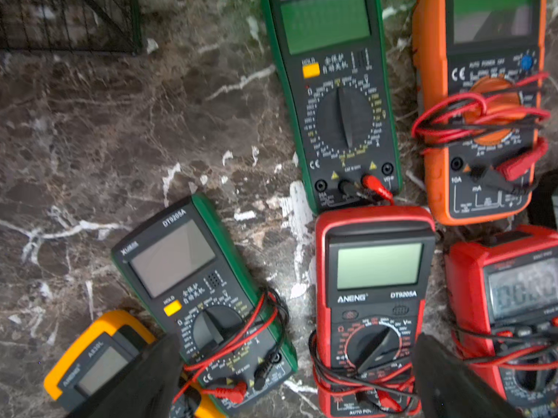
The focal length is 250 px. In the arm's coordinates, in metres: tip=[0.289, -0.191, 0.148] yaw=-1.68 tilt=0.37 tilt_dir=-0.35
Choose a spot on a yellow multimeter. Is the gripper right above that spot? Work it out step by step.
Yellow multimeter: pixel (96, 361)
Going straight down, the gripper lands at: (281, 249)
Gap right in the image: about -0.151 m
Gap up in the image: about -0.078 m
Image right, in the arm's axes = (cos(yaw), sin(yaw)) = (cos(-1.68), sin(-1.68)) = (-0.109, -0.994)
Image up, in the arm's axes = (-sin(yaw), cos(yaw)) = (0.994, -0.109)
Move = gap right * image right + gap up * image up = -0.151 * (-0.109, -0.994) + (-0.078) * (0.994, -0.109) = (-0.061, 0.159) m
New position = tip + move = (0.289, -0.191) + (-0.061, 0.159) = (0.228, -0.032) m
Distance to move = sqrt((-0.061)^2 + 0.159^2) = 0.170 m
Lined up (within 0.02 m)? 0.170 >= 0.02, so no
